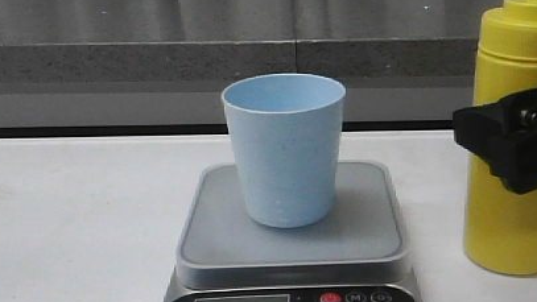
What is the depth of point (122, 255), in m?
0.453
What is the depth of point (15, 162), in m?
0.602
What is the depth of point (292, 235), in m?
0.406
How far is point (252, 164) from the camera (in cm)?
38.9
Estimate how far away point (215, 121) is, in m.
0.671
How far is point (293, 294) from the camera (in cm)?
37.4
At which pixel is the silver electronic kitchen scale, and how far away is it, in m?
(242, 289), 0.376 m
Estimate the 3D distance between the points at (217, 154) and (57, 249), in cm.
19.2
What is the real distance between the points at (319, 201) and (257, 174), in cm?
4.2
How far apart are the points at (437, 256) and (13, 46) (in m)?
0.459
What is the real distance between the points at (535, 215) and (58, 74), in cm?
47.7
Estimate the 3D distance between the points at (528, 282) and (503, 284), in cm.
1.7
